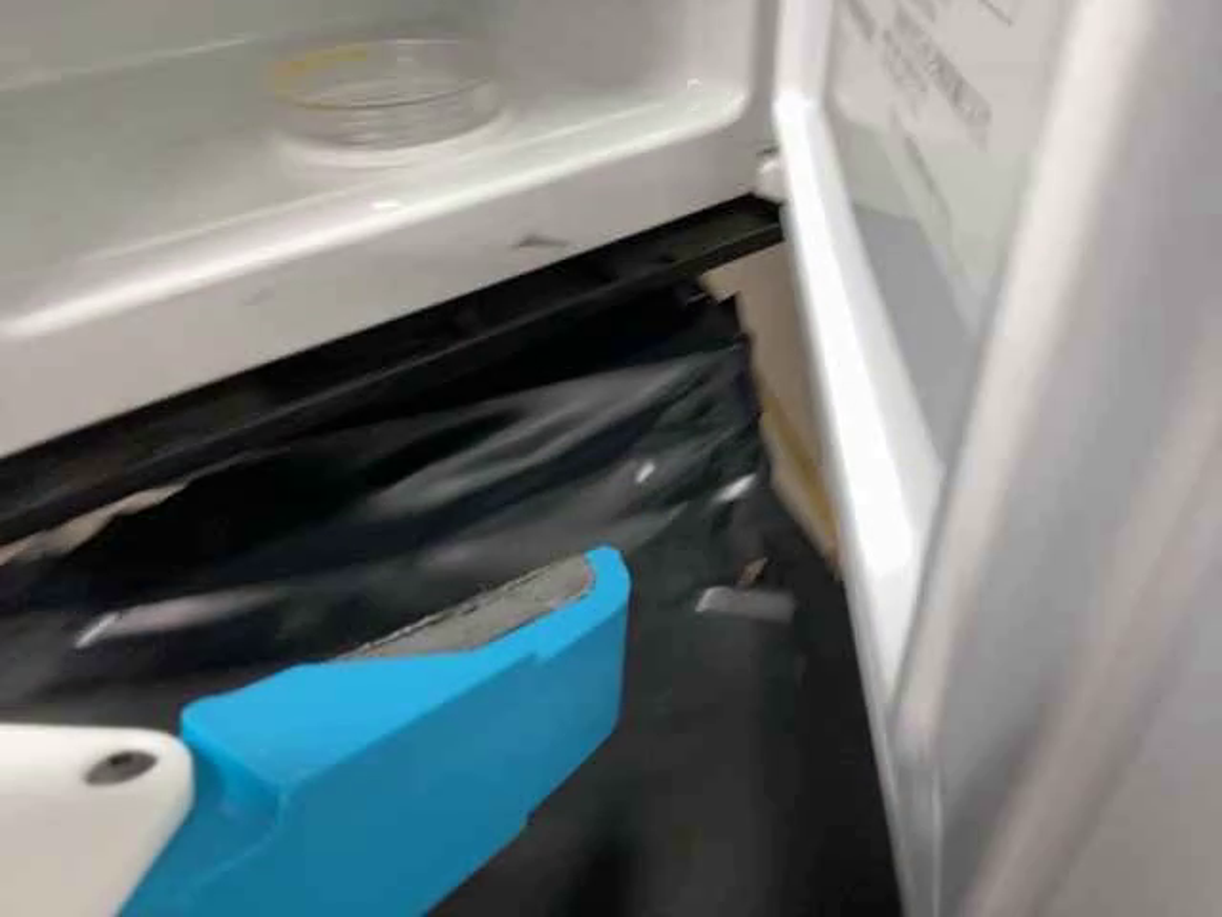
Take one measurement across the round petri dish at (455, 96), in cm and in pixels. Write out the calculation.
True size ≈ 10.4 cm
Opposite edges: (279, 105), (496, 84)
Size in the image = sqrt((496 - 279)^2 + (105 - 84)^2) = 218 px
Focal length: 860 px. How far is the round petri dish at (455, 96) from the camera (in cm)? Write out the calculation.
Depth = focal length * true size / size in the image = 860 * 10.4 / 218 = 41.0 cm
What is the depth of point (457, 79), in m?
0.439
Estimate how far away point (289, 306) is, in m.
0.274
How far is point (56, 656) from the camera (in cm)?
27.3
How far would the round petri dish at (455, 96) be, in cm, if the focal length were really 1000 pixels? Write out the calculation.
Depth = focal length * true size / size in the image = 1000 * 10.4 / 218 = 47.7 cm
